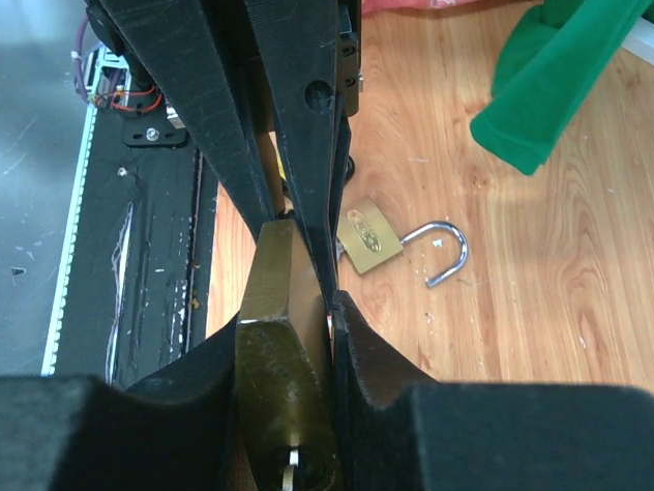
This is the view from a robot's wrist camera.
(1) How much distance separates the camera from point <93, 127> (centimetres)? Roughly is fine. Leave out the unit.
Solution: 49
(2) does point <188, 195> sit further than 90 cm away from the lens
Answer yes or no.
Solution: No.
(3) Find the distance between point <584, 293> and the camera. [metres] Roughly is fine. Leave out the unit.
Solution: 0.43
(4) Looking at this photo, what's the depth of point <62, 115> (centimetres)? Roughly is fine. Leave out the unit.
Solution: 49
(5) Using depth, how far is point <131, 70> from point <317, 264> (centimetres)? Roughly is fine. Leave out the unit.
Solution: 44
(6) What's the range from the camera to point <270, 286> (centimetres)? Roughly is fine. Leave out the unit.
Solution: 9
